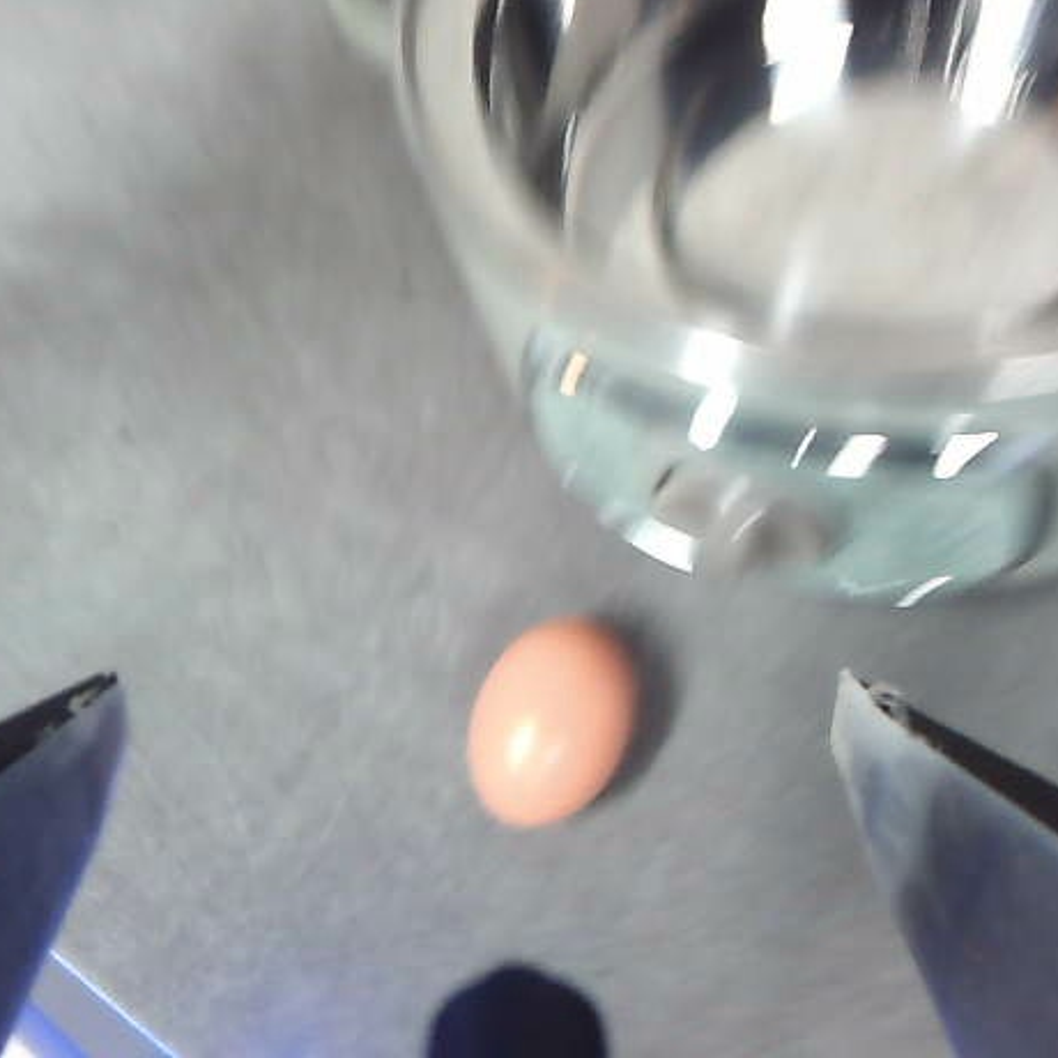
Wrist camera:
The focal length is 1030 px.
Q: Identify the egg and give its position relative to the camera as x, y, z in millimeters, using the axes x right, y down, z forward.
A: (14, 58, 273)
